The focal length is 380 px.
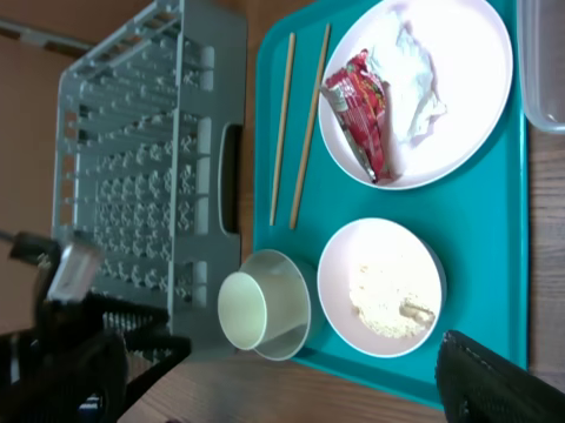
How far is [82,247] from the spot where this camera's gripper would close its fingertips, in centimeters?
23.4

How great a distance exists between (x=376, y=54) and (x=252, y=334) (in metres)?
0.304

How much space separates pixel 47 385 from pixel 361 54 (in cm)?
38.5

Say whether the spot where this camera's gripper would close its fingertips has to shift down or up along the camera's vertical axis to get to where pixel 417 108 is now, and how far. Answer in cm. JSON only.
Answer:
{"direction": "up", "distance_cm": 12.6}

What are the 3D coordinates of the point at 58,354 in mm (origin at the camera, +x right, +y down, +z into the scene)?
(-161, 103, 271)

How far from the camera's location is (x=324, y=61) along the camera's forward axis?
43.9 cm

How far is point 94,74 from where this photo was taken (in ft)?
2.467

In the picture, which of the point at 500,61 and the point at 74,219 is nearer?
the point at 500,61

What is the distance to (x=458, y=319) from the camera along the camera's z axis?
33.2 cm

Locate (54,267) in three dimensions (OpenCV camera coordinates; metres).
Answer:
(-0.161, 0.040, 0.268)

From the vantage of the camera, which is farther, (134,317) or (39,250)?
(134,317)

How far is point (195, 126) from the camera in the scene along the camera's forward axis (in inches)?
19.29

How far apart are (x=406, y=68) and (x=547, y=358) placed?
0.879ft

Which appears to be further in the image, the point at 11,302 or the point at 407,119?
the point at 11,302

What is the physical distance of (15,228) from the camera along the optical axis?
2.757 feet

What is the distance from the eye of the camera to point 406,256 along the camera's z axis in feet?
1.151

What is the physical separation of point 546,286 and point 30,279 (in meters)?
0.960

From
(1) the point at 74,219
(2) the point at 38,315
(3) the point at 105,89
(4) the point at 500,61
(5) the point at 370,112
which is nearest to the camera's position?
(2) the point at 38,315

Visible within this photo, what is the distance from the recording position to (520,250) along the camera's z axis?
0.951 feet

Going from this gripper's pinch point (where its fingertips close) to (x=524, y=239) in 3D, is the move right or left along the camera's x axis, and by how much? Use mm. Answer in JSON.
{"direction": "right", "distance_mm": 184}

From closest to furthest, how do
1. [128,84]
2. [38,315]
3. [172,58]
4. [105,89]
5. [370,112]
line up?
[38,315], [370,112], [172,58], [128,84], [105,89]

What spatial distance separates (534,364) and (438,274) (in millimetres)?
97

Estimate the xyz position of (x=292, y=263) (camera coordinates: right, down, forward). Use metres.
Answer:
(0.011, 0.055, 0.400)

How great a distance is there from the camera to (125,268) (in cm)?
72.2

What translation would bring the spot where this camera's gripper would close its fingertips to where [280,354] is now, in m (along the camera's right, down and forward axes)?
(-0.001, 0.118, 0.313)

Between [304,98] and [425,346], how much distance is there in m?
0.303

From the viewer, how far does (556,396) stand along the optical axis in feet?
0.204
